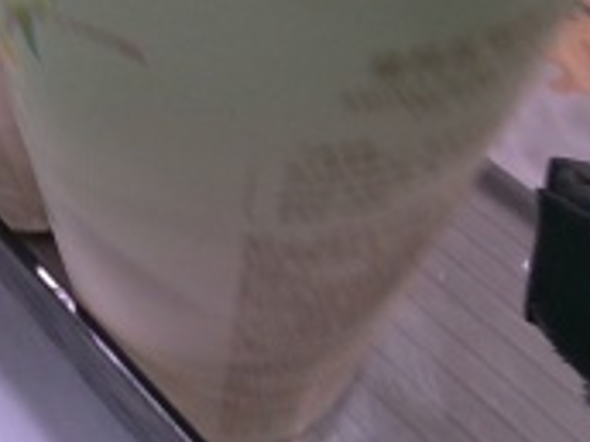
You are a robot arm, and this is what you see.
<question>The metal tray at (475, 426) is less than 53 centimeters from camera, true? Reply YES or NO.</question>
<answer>YES.</answer>
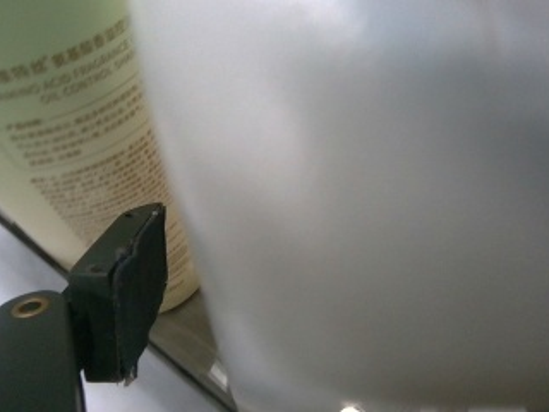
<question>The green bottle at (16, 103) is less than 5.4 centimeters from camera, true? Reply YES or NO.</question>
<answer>NO.</answer>
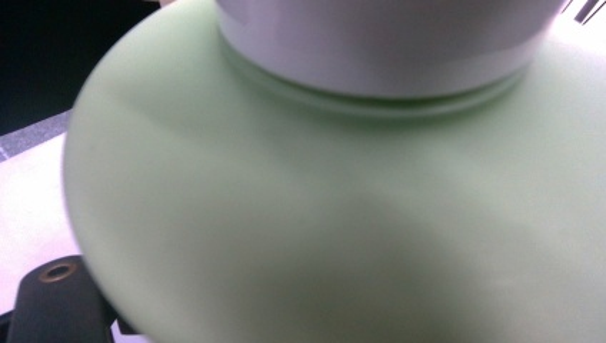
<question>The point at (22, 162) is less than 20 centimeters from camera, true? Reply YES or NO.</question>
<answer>NO.</answer>
